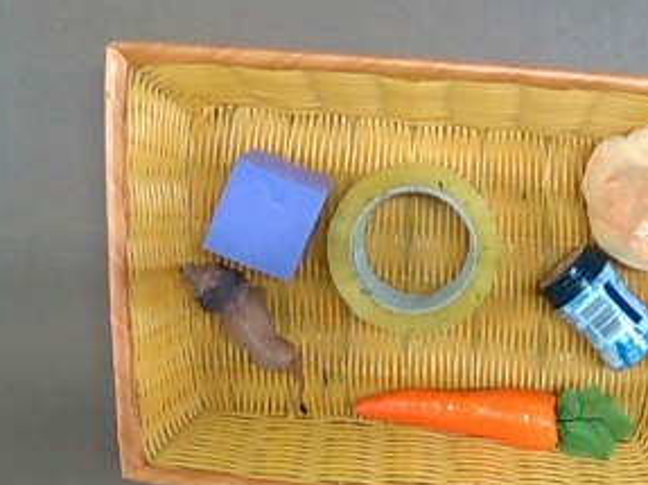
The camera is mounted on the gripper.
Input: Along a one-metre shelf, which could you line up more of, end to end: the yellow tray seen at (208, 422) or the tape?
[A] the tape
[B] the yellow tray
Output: A
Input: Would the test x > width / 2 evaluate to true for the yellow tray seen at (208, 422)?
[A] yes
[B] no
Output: B
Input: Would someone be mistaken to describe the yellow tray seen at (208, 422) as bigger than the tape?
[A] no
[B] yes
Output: A
